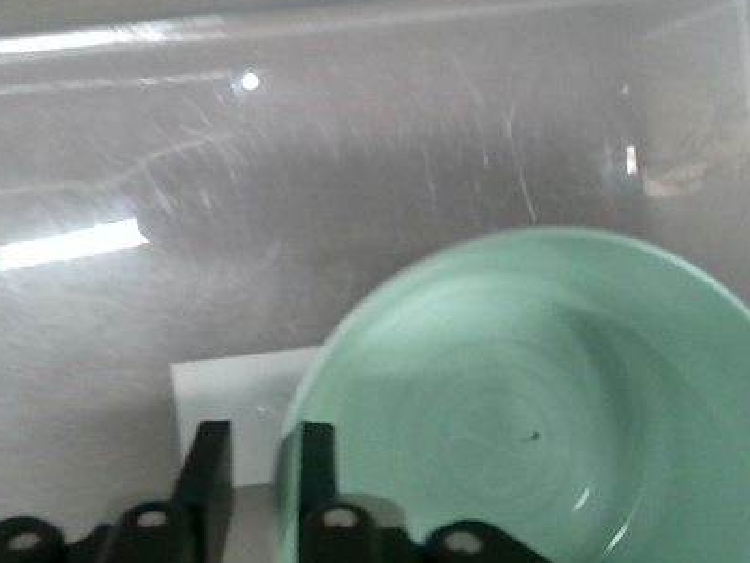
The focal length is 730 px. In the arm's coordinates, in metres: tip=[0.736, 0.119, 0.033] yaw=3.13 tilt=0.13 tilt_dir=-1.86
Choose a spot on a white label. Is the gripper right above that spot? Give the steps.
White label: at (238, 389)
Where the gripper would land: (267, 452)
Gap right in the image: about -0.007 m
Gap up in the image: about 0.018 m
Image right, in the arm's axes = (cos(yaw), sin(yaw)) = (cos(3.13), sin(3.13)) = (-1.000, 0.012)
Image up, in the arm's axes = (-sin(yaw), cos(yaw)) = (-0.012, -1.000)
Move = gap right * image right + gap up * image up = -0.007 * (-1.000, 0.012) + 0.018 * (-0.012, -1.000) = (0.007, -0.018) m
New position = tip + move = (0.736, 0.119) + (0.007, -0.018) = (0.743, 0.101) m
Length of the move = sqrt(0.007^2 + (-0.018)^2) = 0.019 m
Lined up (within 0.02 m)? 0.019 < 0.02, so yes
